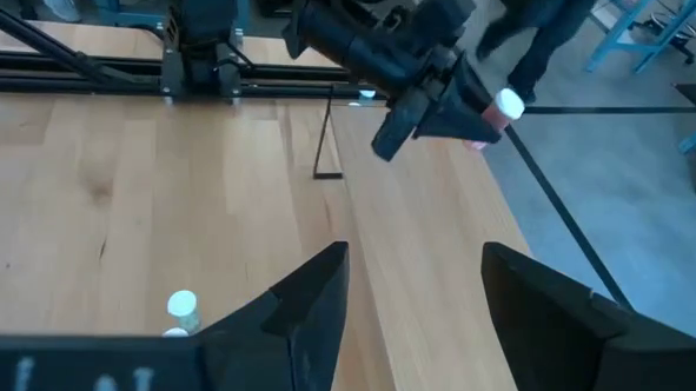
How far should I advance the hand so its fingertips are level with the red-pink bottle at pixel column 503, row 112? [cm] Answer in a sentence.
Projected onto the approach axis, the distance from the fingertips to the red-pink bottle at pixel column 503, row 112 comes to 24.4 cm.
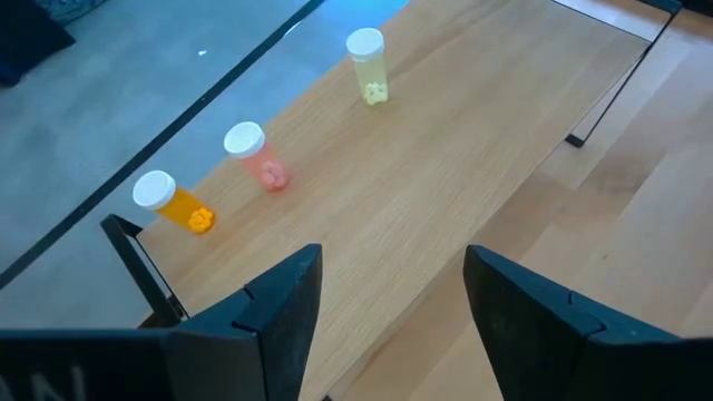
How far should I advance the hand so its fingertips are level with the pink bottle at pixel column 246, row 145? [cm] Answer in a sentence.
Projected onto the approach axis, the distance from the fingertips to the pink bottle at pixel column 246, row 145 comes to 14.0 cm.
